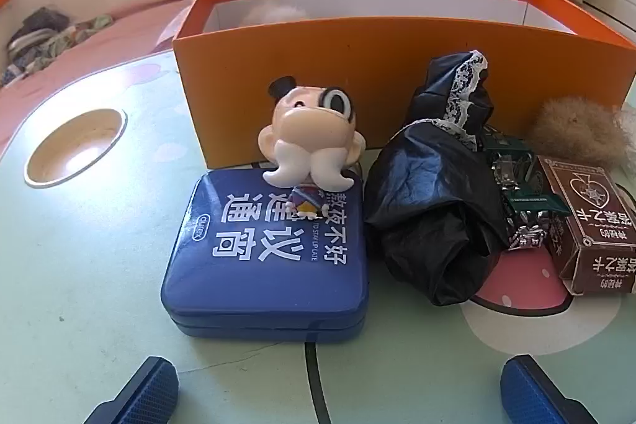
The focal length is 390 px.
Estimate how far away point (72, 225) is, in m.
0.158
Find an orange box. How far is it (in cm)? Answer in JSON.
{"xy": [375, 28], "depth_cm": 12.7}
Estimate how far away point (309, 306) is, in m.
0.107
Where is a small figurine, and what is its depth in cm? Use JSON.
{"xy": [313, 138], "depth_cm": 11.0}
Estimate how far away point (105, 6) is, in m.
0.935
